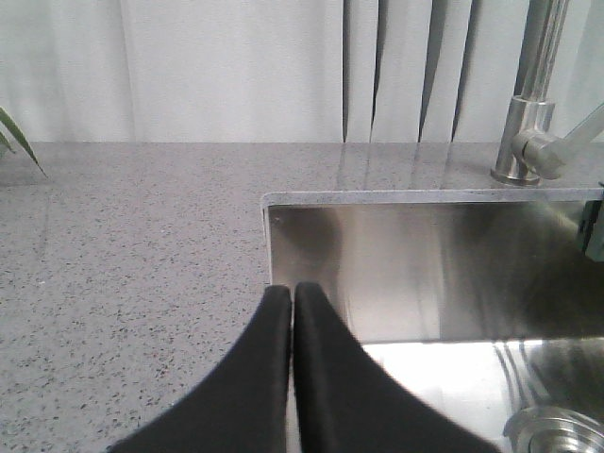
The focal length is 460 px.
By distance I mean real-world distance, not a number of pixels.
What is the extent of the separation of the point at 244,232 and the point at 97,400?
0.190 meters

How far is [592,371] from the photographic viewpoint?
550mm

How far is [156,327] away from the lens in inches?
11.15

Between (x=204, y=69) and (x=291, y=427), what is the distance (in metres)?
0.468

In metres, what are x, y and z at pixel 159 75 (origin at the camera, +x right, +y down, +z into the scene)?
(-0.161, -0.166, 0.584)

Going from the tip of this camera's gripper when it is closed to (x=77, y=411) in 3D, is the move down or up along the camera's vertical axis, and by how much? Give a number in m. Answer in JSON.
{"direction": "down", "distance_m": 0.067}

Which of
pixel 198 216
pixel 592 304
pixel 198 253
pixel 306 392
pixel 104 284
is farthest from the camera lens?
pixel 592 304

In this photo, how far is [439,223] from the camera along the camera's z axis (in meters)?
0.511

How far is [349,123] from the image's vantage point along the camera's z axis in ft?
2.086

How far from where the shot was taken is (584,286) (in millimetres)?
559

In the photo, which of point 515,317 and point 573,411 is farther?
point 515,317

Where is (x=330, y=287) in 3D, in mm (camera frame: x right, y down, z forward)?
(47, 90, 528)

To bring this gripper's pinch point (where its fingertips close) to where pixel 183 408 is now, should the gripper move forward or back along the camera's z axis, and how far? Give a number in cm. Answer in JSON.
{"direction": "back", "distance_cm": 5.3}

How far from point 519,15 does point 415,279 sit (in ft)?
1.176

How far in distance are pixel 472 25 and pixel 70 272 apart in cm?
54.3

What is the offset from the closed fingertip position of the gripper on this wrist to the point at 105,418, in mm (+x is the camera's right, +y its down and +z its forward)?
(-87, 69, 103)

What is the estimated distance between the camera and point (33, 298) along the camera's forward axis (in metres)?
0.307

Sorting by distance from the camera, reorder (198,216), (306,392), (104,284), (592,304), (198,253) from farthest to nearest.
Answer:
(592,304)
(198,216)
(198,253)
(104,284)
(306,392)

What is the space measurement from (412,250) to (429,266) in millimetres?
32

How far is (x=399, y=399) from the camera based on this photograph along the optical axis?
0.070 m

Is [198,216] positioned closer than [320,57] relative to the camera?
Yes

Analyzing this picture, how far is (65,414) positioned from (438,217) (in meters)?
0.400

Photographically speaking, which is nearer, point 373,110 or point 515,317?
point 515,317

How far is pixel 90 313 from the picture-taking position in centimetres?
29.4

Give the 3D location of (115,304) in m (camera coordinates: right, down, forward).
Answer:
(-0.111, 0.062, 0.303)

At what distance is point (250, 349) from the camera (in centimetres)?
8.6

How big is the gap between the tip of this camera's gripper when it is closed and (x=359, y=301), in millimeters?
436
